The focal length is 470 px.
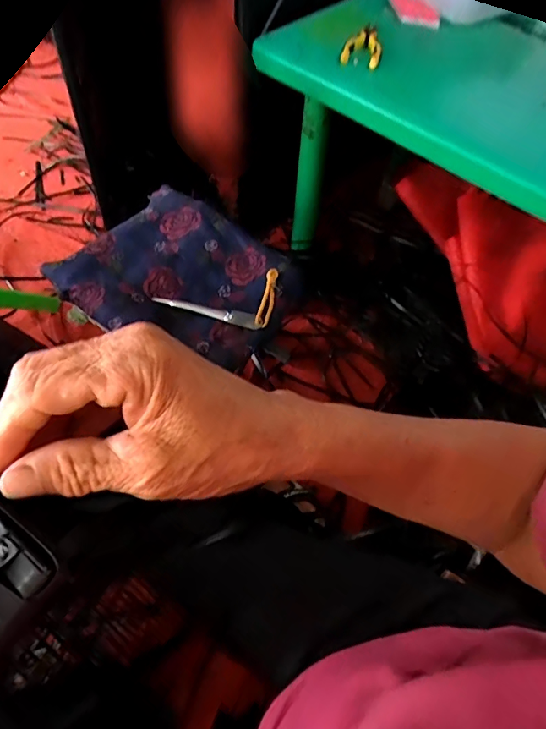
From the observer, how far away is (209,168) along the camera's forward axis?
54.01 inches

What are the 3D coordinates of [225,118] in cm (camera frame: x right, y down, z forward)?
(-12.3, -63.3, 121.4)

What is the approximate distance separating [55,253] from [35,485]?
1.156 meters

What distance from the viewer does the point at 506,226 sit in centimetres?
97.5

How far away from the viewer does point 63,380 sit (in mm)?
168

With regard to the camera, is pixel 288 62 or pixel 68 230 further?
pixel 68 230

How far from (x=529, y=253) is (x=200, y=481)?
41.27 inches

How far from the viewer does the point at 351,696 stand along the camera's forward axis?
321mm

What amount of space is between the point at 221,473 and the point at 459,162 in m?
0.665

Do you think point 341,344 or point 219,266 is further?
point 341,344

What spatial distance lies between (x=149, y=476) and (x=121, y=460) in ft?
0.042

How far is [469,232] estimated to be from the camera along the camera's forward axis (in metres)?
1.072

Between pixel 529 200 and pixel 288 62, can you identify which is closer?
pixel 529 200

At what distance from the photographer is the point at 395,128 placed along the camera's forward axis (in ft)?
2.438

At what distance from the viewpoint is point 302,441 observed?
20.4 cm

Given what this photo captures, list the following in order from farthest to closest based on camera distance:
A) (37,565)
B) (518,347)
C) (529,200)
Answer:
(518,347) → (529,200) → (37,565)

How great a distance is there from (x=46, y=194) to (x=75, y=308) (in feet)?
2.497

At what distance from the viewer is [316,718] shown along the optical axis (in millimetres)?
325

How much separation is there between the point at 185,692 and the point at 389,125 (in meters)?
0.944

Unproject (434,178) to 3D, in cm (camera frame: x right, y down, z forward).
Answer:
(34.4, -39.6, 100.7)

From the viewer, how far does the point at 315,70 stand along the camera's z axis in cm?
80.4

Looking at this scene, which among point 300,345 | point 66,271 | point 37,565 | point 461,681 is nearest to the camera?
point 37,565

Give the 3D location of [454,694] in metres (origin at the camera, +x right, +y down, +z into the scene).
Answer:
(0.098, 0.179, 0.256)
